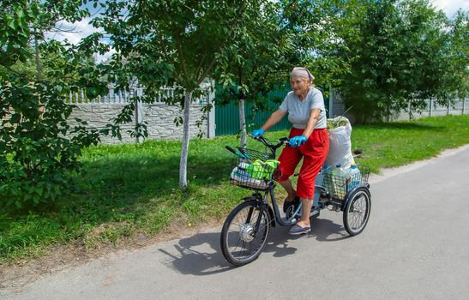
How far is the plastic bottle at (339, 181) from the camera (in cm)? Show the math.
Edges: (340, 167), (339, 199)
Physical size ≈ 35.4 cm
Size in pixels = √((340 − 339)² + (199 − 167)²) = 32 px
Focal length ≈ 380 px
Distance from the camera = focal length × physical size ÷ size in pixels = 380 × 35.4 ÷ 32 = 420.4 cm
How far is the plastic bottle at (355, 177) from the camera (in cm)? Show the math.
Edges: (355, 165), (352, 188)
Physical size ≈ 27.1 cm
Size in pixels = √((355 − 352)² + (188 − 165)²) = 23 px
Distance from the camera = focal length × physical size ÷ size in pixels = 380 × 27.1 ÷ 23 = 447.7 cm
